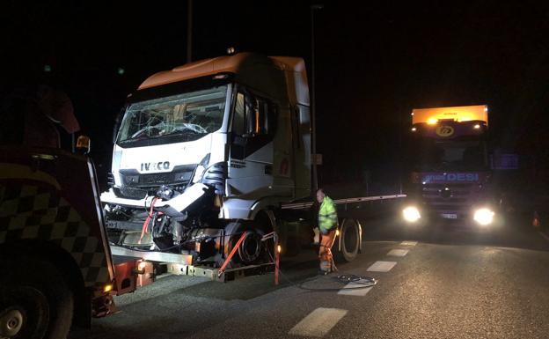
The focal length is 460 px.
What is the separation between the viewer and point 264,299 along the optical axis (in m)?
6.23

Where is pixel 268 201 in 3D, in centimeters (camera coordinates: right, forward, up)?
(-9, 684, -47)

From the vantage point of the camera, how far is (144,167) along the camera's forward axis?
6.34m

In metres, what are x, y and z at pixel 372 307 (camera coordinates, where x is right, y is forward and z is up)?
(1.22, 5.73, -1.72)

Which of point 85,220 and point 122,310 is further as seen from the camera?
point 122,310

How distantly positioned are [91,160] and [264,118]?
2866mm

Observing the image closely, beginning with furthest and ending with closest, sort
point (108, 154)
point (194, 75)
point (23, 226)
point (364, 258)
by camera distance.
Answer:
point (108, 154) > point (364, 258) > point (194, 75) > point (23, 226)

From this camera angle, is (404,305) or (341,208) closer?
(404,305)

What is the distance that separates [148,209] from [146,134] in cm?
141

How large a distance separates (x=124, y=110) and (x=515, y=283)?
6.54 meters

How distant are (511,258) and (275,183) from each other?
5496 mm

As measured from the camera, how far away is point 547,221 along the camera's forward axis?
1588cm

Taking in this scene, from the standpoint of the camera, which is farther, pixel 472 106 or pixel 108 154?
pixel 108 154

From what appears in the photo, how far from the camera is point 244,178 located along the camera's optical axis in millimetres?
6273

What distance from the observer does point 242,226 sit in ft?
20.6

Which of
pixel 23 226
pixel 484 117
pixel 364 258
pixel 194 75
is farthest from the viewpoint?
pixel 484 117

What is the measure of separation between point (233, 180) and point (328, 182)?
95.5 ft

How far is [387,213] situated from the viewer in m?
18.5

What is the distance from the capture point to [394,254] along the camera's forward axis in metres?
9.73

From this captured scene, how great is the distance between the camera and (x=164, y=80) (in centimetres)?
707

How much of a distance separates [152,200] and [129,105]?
6.84 feet

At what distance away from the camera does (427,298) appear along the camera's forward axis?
243 inches

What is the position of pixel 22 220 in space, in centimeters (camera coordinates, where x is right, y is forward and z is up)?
(-187, 341, -38)
